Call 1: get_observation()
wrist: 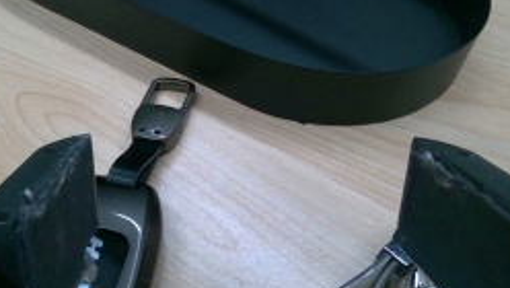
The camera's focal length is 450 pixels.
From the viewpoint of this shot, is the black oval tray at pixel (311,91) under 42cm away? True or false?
true
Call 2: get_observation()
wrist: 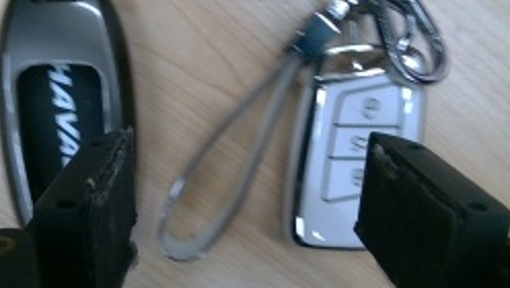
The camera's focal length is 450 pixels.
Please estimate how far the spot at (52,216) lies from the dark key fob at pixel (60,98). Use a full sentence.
The 3D distance between the spot at (52,216) and the dark key fob at pixel (60,98) comes to 6.8cm.
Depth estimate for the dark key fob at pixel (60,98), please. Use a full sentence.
The photo places the dark key fob at pixel (60,98) at a depth of 12.5cm.
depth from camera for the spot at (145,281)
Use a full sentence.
The spot at (145,281) sits 15.5cm from the camera.
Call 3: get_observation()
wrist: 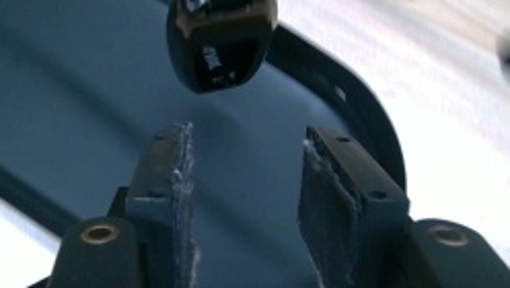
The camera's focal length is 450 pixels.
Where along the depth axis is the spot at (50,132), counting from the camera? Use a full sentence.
From where the picture was taken, the spot at (50,132) is about 24.6cm away.
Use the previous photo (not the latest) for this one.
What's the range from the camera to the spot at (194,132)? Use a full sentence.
Measured from the camera, the spot at (194,132) is 14.9cm away.
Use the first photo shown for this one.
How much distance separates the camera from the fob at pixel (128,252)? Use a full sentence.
From where the picture was taken, the fob at pixel (128,252) is about 13.3cm away.
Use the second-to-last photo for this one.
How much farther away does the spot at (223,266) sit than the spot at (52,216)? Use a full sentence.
Relative to the spot at (52,216), the spot at (223,266) is further back by 9.2cm.
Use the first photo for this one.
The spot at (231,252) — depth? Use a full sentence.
Seen from the camera, the spot at (231,252) lies at a depth of 15.5cm.
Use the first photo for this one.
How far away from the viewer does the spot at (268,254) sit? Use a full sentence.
The spot at (268,254) sits 15.6cm from the camera.
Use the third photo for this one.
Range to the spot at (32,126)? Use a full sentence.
Measured from the camera, the spot at (32,126) is 24.5cm away.
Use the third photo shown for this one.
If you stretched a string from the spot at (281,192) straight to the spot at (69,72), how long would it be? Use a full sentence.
The spot at (281,192) and the spot at (69,72) are 14.1cm apart.
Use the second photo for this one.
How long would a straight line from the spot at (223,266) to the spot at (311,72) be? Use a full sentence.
The estimated distance from the spot at (311,72) to the spot at (223,266) is 7.4cm.
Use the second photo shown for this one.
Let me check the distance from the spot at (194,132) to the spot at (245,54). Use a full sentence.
The actual distance between the spot at (194,132) and the spot at (245,54) is close to 3.1cm.
